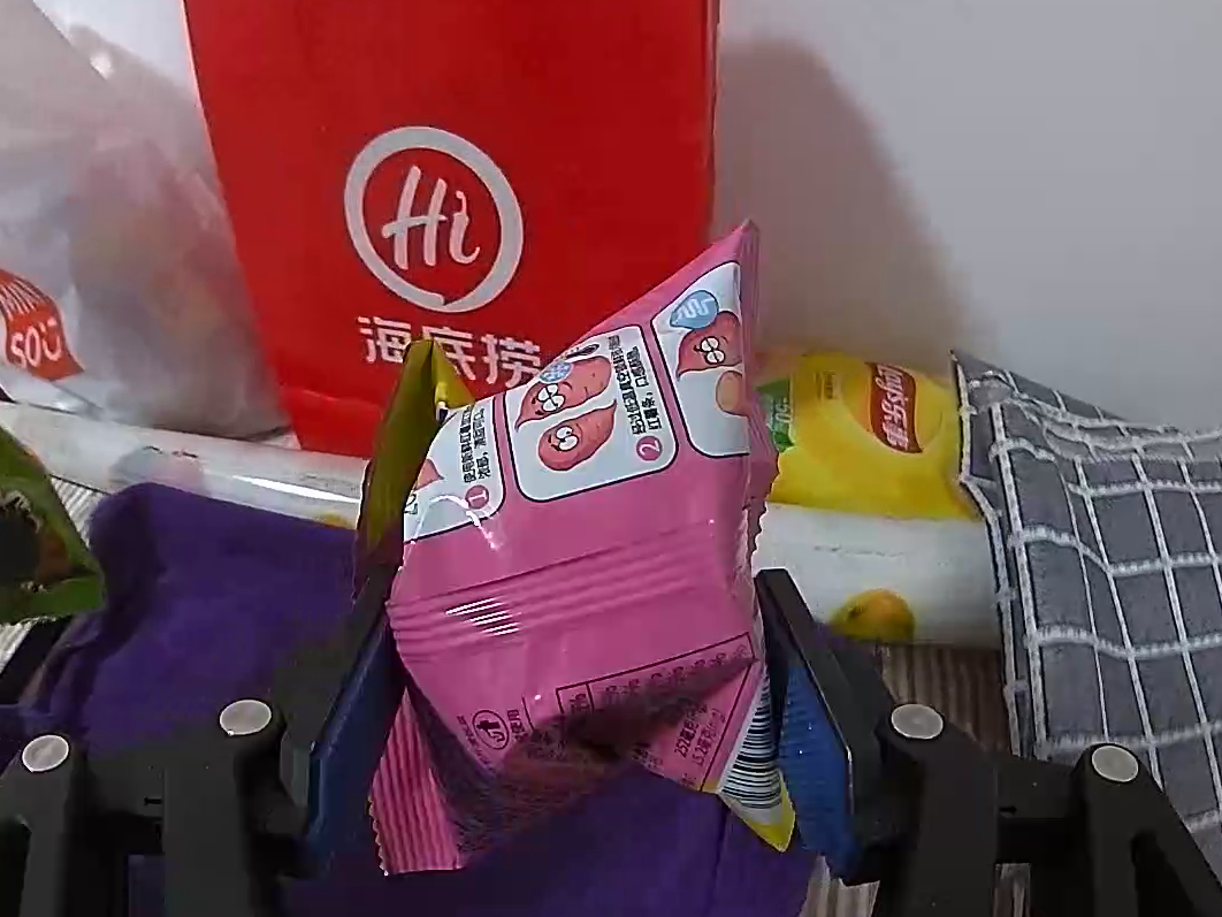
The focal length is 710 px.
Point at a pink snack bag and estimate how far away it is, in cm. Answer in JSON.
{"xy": [570, 606], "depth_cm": 8.9}
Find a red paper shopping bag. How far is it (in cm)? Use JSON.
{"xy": [461, 139], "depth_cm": 25.4}
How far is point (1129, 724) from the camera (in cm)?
19.9
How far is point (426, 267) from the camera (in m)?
0.295
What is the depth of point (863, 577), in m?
0.276
